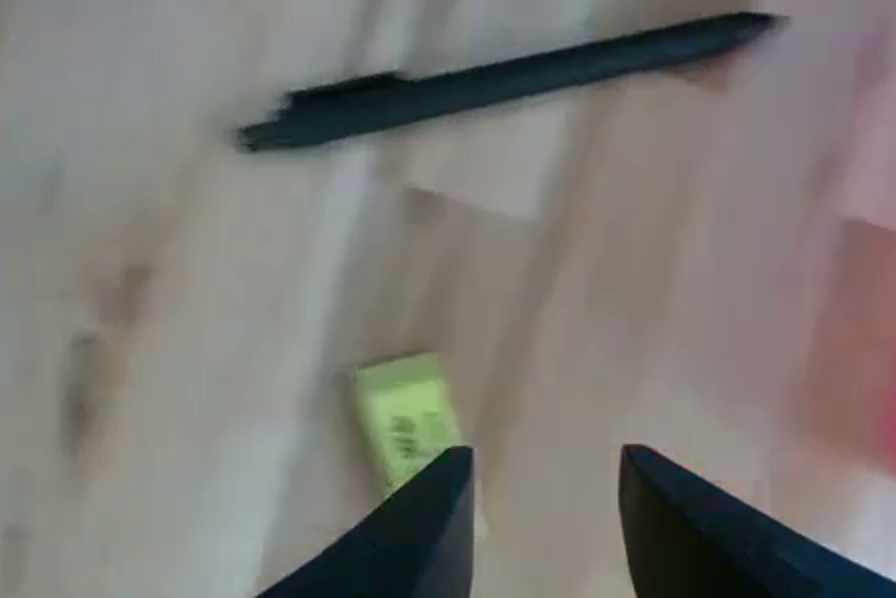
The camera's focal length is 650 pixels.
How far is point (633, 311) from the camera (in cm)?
18.1
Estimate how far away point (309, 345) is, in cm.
16.7
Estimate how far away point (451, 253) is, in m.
0.17
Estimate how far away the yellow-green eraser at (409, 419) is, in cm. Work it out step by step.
Physical size: about 2.3 cm
Endpoints: (364, 433), (450, 408)
Size in the image = sqrt((450 - 364)^2 + (433 - 408)^2) = 90 px
Depth = focal length * physical size / size in the image = 650 * 2.3 / 90 = 16.6 cm
